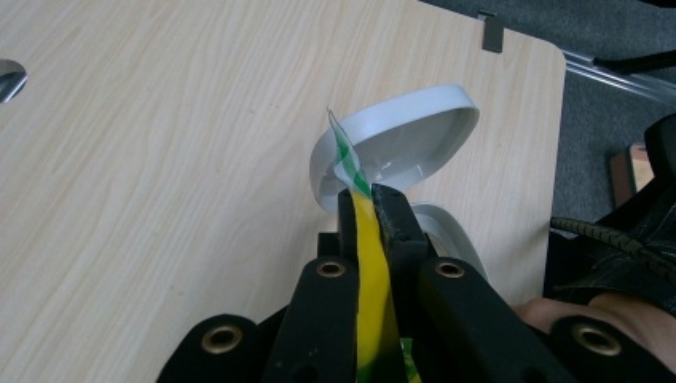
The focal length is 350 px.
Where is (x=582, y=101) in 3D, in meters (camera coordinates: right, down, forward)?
(0.843, -0.312, 1.184)

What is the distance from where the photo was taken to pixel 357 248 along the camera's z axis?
0.276 feet

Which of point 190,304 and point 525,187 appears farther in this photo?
point 525,187

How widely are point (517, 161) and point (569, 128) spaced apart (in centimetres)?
102.6

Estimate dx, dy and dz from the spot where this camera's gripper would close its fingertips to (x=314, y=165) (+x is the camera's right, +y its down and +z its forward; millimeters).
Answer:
(-18, -17, 10)

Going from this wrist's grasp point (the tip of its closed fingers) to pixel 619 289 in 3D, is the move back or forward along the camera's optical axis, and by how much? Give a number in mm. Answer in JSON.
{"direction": "forward", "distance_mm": 71}

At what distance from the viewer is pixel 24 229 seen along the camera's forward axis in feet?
0.889

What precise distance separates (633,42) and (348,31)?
58.79 inches

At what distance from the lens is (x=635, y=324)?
0.162 metres

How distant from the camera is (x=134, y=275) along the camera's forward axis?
0.266m

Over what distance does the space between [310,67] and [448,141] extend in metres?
0.218

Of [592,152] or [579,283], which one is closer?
[579,283]

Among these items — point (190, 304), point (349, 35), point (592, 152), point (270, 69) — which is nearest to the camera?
point (190, 304)

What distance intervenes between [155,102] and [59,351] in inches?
8.31

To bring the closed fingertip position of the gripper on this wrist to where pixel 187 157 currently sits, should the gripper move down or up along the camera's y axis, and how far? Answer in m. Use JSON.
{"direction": "up", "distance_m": 0.038}

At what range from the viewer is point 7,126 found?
29.8 cm

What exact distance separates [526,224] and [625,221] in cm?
26.8

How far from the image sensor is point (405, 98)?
5.01 inches

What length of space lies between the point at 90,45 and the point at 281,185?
0.778 ft

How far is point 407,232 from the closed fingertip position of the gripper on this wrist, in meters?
0.030

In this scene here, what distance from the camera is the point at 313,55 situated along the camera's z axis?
35.0cm

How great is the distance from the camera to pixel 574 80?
3.964ft

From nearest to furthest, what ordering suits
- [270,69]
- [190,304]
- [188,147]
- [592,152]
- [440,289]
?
1. [440,289]
2. [190,304]
3. [188,147]
4. [270,69]
5. [592,152]

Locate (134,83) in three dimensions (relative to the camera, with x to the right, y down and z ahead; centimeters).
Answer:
(-19.1, -10.1, 32.3)

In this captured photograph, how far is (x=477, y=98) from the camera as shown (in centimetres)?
35.0

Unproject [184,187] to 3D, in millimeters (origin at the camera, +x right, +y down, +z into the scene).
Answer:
(-131, -4, 293)

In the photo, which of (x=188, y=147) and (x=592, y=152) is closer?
(x=188, y=147)
